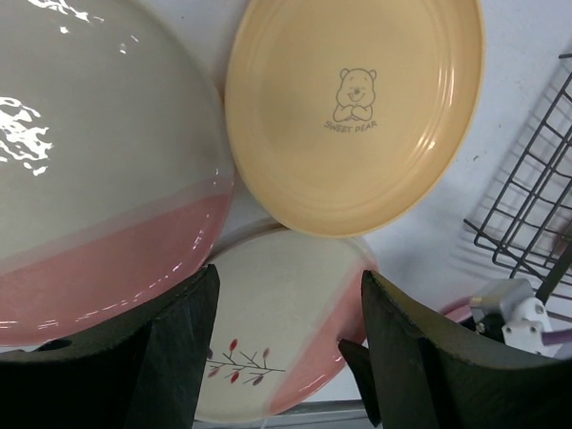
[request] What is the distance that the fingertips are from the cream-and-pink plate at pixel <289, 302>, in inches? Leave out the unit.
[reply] 7.4
